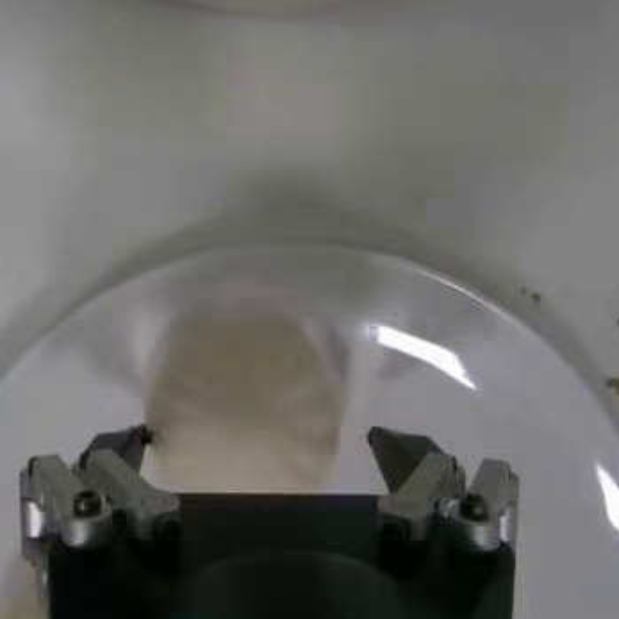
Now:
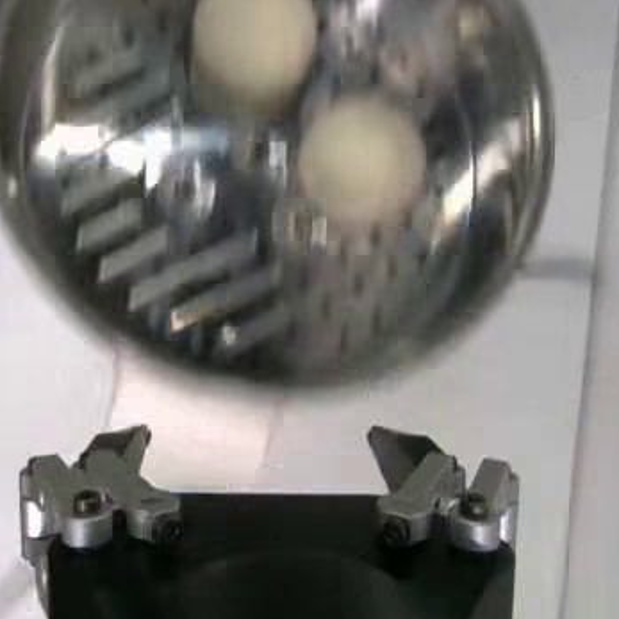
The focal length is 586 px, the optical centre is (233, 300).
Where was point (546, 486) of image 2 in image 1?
out of view
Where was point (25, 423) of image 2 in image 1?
out of view
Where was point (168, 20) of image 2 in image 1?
out of view
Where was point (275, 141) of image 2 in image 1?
out of view
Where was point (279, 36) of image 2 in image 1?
out of view
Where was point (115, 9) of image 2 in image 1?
out of view
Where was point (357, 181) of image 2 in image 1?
out of view
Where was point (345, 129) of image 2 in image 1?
out of view
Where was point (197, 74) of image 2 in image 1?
out of view
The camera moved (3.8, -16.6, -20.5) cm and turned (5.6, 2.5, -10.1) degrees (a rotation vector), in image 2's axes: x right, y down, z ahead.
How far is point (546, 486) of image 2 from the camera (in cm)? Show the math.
Same point in image 1: out of view, so can't triangulate
Depth: about 49.8 cm
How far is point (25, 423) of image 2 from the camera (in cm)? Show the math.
Same point in image 1: out of view, so can't triangulate
Depth: about 46.2 cm
